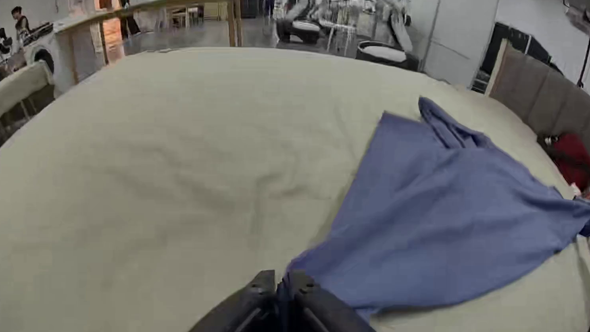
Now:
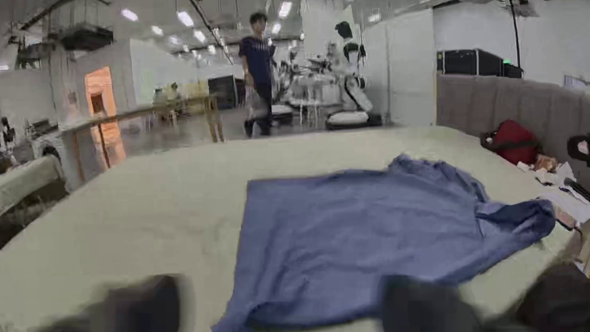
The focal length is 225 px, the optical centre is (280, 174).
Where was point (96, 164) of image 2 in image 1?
[93, 66]
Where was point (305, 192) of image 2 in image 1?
[387, 145]
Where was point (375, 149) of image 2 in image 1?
[442, 103]
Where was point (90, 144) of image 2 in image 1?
[89, 46]
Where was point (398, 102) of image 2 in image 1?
[436, 52]
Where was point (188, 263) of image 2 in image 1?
[195, 280]
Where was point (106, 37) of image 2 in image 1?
out of view
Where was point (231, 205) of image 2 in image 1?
[270, 145]
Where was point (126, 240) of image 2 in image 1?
[87, 195]
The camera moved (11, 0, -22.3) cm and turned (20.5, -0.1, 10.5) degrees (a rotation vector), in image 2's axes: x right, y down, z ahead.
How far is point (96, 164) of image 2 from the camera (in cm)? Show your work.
Same point in image 1: (93, 66)
Lens distortion: too large to triangulate
Estimated depth ≈ 220.3 cm
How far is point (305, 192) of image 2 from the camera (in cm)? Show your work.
Same point in image 1: (387, 145)
Lens distortion: too large to triangulate
Estimated depth ≈ 56.1 cm
